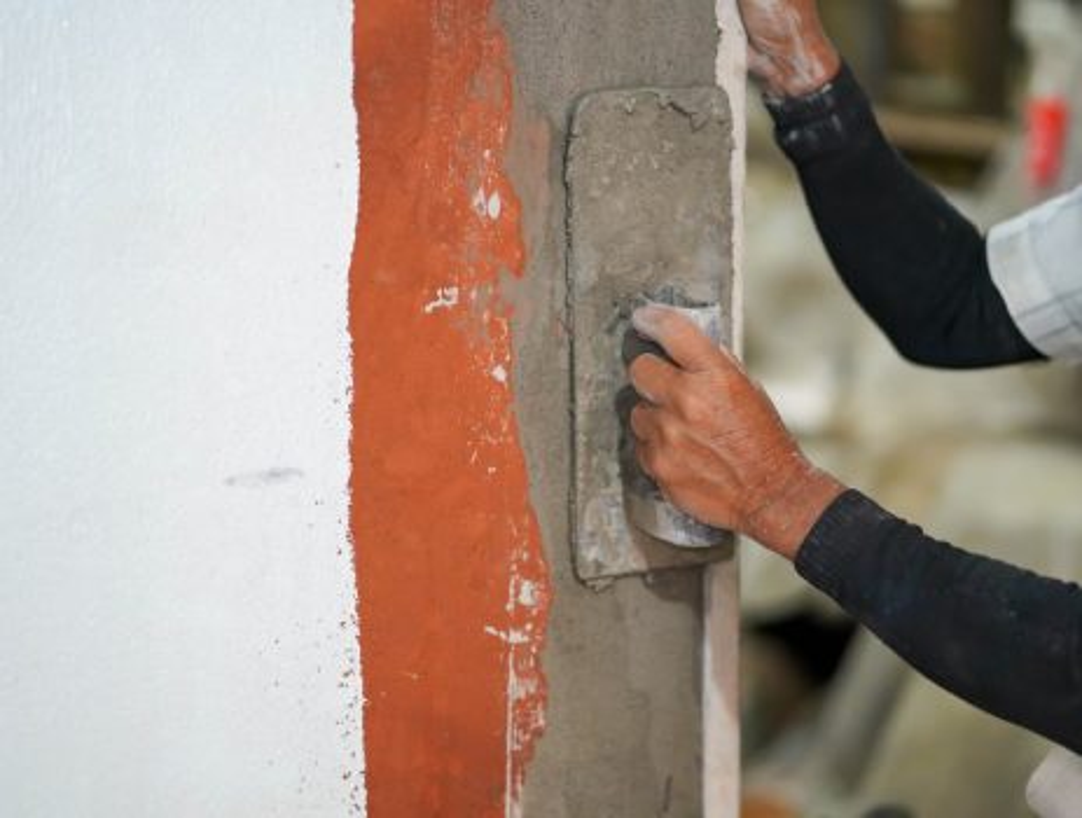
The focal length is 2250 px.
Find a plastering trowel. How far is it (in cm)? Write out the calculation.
Location: (627, 269)
Opposite edges: (622, 573), (655, 92)
Apparent span = sqrt((655 - 622)^2 + (573 - 92)^2) = 482 px
Physical span: about 28.5 cm
Distance from the camera = focal length * physical span / apparent span = 2250 * 28.5 / 482 = 133.0 cm
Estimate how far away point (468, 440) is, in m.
1.31
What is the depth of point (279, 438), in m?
1.26
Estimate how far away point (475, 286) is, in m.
1.29
